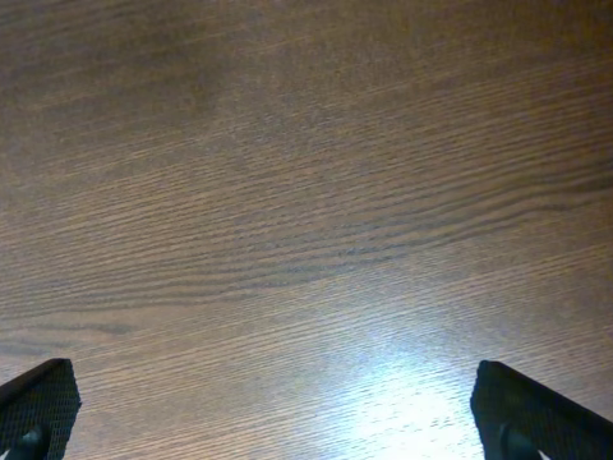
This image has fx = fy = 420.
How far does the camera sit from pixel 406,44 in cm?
24cm.
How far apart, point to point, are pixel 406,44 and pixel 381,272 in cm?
13cm.
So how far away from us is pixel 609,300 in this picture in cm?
27cm.
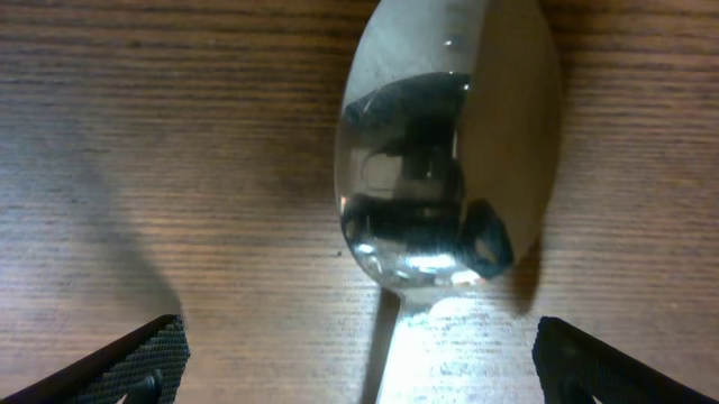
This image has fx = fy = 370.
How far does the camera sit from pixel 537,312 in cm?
10cm.
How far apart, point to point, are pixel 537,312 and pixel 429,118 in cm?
7cm.
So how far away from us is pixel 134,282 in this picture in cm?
9cm.
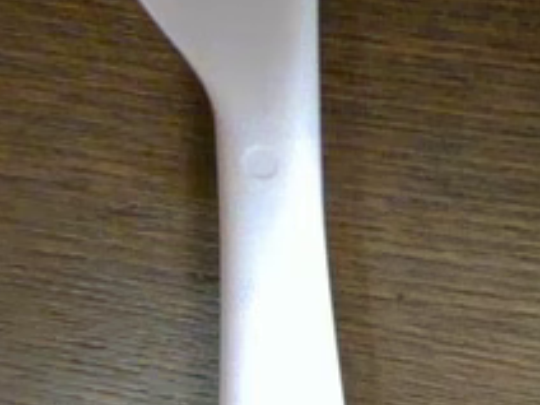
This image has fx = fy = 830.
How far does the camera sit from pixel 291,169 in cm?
10cm.
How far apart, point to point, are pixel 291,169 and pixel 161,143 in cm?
2cm.
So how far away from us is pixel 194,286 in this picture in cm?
12cm.
